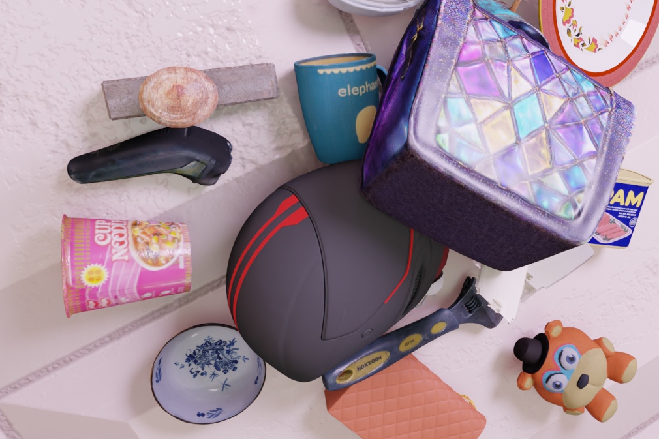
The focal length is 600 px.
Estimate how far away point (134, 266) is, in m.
0.530
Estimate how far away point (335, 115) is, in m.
0.584
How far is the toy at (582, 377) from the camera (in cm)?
77.9
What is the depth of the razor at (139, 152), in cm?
58.8
